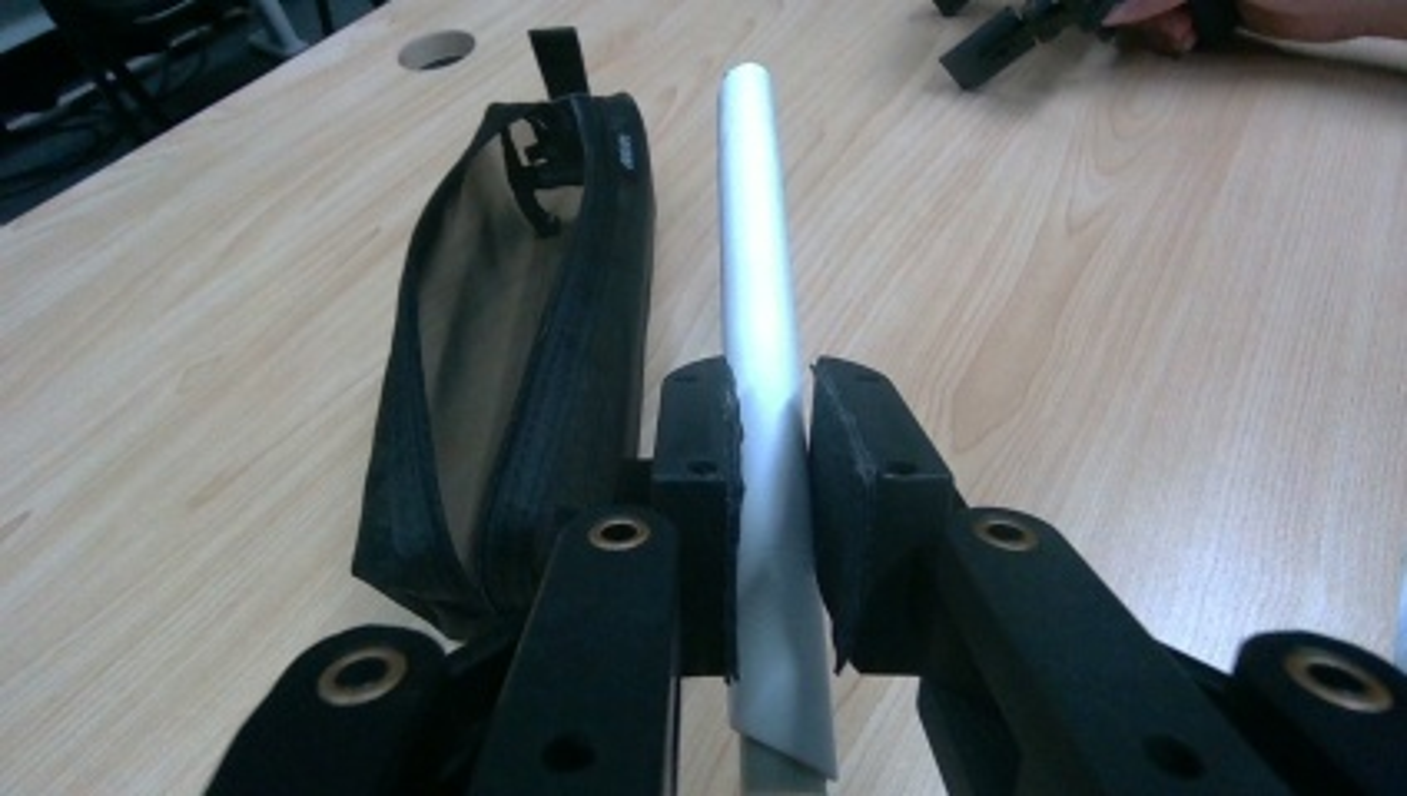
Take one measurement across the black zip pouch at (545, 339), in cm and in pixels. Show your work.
Real span ≈ 7.2 cm
Endpoints: (398, 314), (640, 356)
Span in pixels = √((640 − 398)² + (356 − 314)²) = 246 px
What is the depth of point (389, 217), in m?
0.353
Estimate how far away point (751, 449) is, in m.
0.105
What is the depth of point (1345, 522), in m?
0.221
